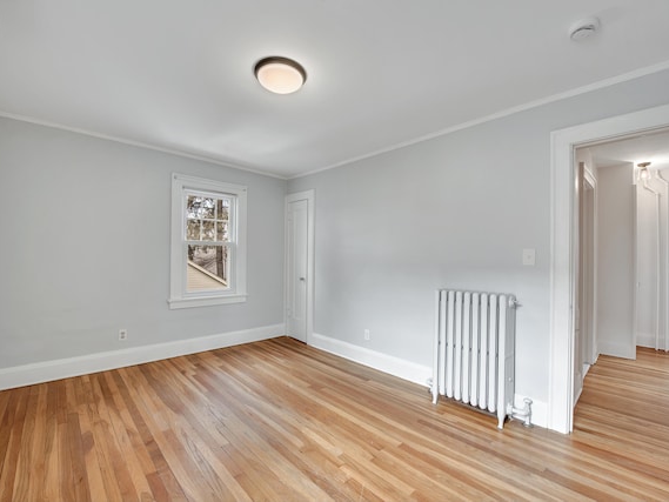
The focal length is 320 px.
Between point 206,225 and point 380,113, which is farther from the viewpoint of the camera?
point 206,225

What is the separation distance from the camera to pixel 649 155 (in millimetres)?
3659

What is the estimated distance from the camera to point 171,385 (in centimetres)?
304

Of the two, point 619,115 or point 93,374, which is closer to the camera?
point 619,115

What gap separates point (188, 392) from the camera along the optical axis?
2.89 m

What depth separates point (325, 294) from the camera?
4.29 metres

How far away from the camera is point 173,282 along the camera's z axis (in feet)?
12.6

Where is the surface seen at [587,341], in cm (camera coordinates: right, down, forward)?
(286, 102, 357)

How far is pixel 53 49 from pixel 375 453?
3.20m

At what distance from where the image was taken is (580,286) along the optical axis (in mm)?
2946

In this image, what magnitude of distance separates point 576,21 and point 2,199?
14.7 ft

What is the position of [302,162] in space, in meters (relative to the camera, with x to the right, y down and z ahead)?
(-0.42, -1.16, 4.16)

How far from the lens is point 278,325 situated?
4861 mm

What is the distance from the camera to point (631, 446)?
2.10m

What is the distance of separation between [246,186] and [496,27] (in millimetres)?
3544

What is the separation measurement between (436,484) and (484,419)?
951 mm

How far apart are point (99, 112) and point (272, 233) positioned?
2494 mm

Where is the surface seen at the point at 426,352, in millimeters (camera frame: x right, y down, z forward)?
(900, 993, 3100)

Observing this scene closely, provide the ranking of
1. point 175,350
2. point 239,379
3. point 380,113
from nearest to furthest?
1. point 380,113
2. point 239,379
3. point 175,350

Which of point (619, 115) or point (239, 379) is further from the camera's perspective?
point (239, 379)

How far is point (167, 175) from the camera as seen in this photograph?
12.5ft

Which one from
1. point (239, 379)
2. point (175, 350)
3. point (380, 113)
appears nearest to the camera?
point (380, 113)

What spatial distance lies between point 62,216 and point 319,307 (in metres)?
3.00
